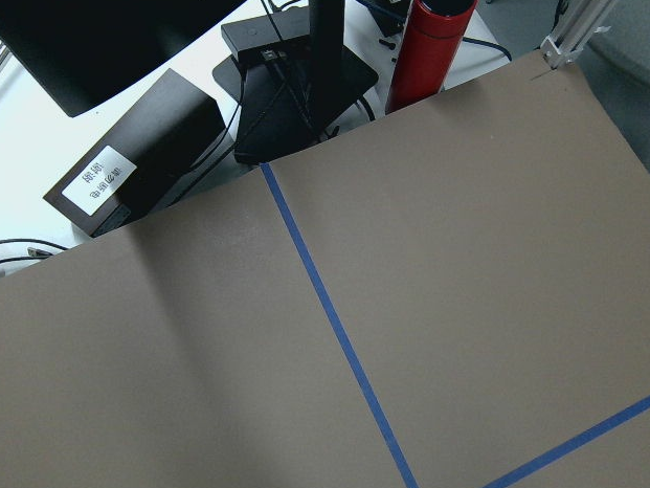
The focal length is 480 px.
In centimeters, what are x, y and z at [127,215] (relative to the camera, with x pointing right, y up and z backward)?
(-23.0, 3.4, -56.1)

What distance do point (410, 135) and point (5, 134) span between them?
553 millimetres

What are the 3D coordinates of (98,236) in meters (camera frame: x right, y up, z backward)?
(-0.254, 0.009, -0.541)

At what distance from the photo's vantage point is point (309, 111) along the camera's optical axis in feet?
1.976

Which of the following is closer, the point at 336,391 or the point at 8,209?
the point at 336,391

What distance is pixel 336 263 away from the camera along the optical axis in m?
0.521

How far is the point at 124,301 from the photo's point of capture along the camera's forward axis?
19.98 inches

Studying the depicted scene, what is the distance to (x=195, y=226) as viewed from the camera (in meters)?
0.530

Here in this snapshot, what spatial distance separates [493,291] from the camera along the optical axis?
515mm

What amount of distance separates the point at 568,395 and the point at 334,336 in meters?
0.244

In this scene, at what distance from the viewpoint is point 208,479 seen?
46.4cm

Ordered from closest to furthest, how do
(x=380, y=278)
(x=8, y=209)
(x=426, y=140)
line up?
1. (x=380, y=278)
2. (x=426, y=140)
3. (x=8, y=209)

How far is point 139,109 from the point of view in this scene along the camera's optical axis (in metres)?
0.563

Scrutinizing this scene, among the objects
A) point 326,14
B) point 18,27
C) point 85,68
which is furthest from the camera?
point 326,14

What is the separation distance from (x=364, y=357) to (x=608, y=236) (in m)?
0.303

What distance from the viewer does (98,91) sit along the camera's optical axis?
0.459 meters

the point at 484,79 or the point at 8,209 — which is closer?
the point at 484,79

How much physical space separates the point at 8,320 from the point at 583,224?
2.053 feet

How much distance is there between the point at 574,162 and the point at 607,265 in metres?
0.123

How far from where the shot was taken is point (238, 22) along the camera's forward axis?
58.8cm

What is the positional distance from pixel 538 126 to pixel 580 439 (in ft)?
1.128

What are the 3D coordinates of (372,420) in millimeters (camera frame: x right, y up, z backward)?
(47, -175, -480)
